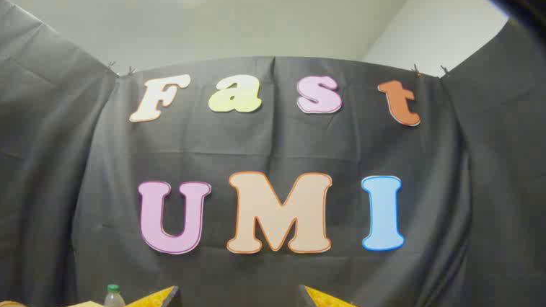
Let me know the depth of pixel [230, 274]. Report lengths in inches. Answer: Roughly 26.5in.
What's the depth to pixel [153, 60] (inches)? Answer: Roughly 67.5in.
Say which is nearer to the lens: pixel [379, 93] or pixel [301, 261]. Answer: Pixel [301, 261].
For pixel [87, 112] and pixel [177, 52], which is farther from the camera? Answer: Pixel [177, 52].
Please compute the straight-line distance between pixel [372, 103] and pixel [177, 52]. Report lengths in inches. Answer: Roughly 64.9in.
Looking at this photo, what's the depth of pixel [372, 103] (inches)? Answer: Roughly 37.5in.
